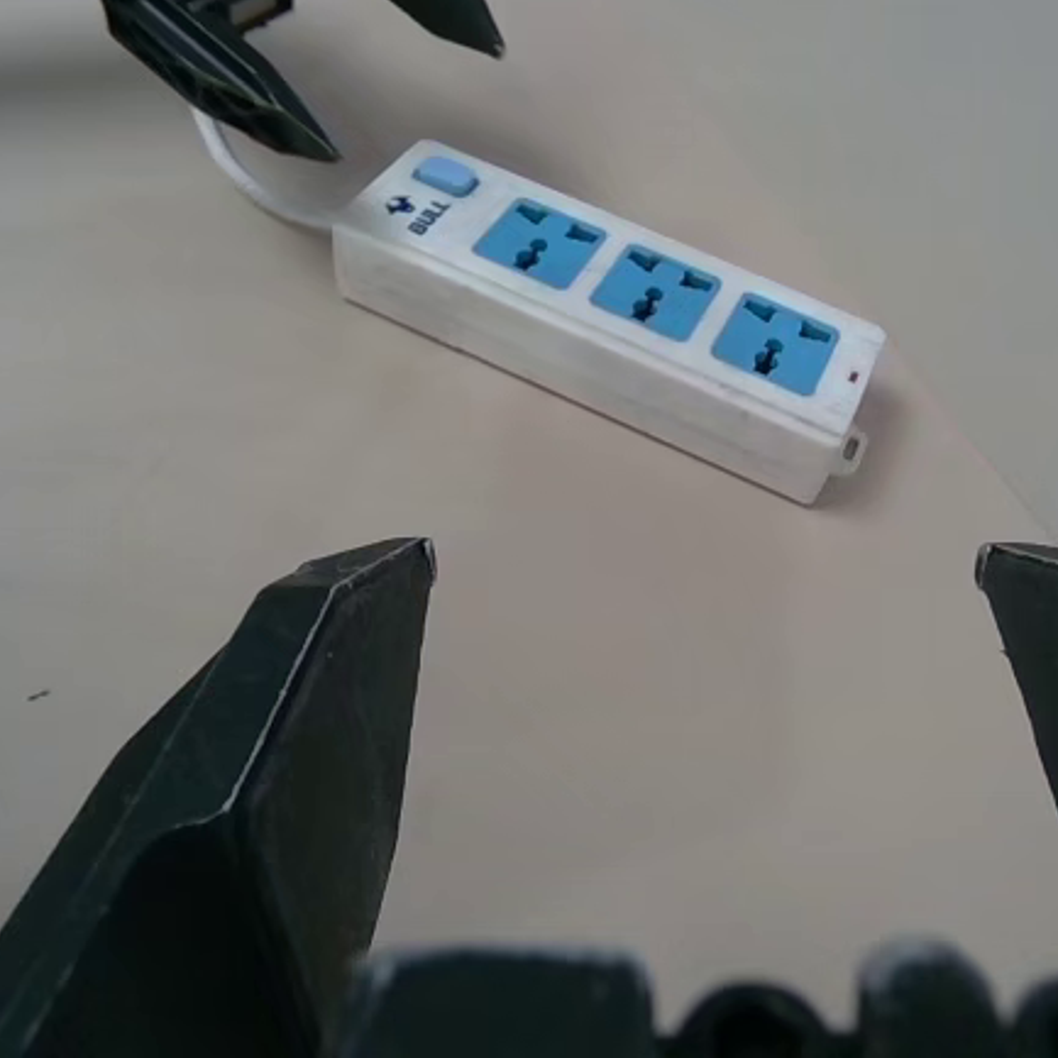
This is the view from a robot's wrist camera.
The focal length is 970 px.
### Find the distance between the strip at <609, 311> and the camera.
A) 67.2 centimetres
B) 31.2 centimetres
B) 31.2 centimetres

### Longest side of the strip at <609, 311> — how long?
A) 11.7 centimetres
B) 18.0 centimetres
B) 18.0 centimetres

